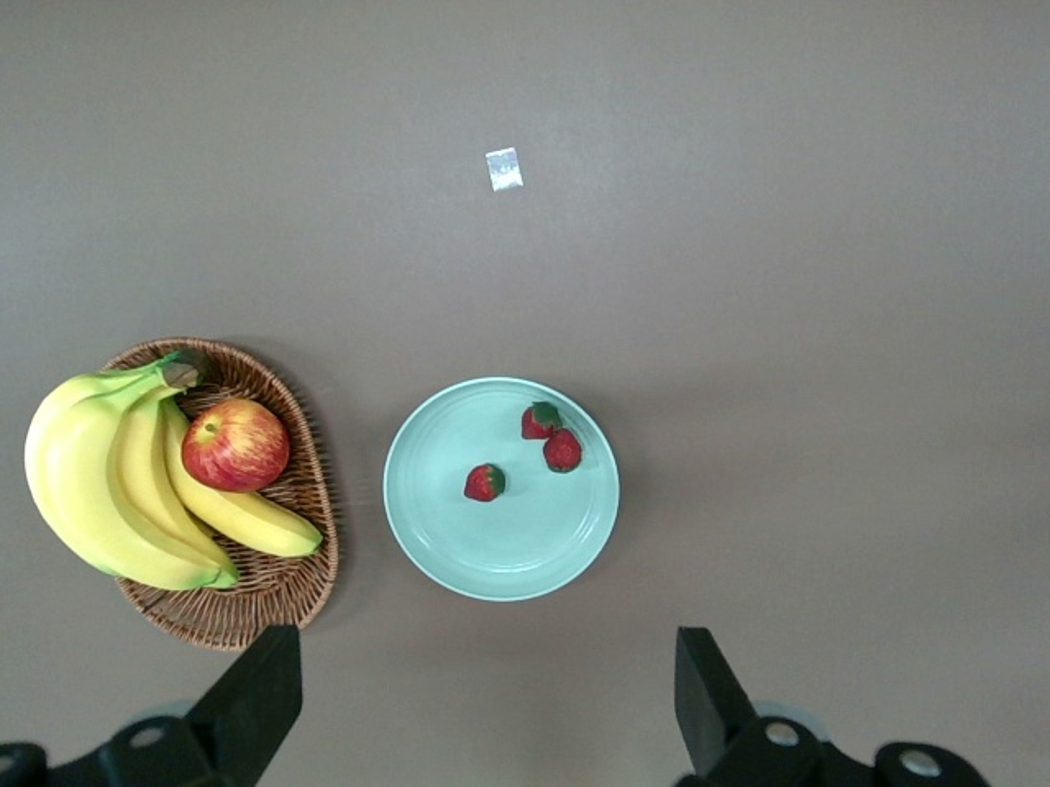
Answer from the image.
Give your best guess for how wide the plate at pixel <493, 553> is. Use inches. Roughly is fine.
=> 8 in
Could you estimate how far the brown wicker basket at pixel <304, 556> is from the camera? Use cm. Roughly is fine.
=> 56 cm
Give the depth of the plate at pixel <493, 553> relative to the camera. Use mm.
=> 565 mm
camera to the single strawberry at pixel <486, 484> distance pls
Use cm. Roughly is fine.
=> 53 cm
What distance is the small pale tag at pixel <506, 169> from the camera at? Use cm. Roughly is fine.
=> 51 cm
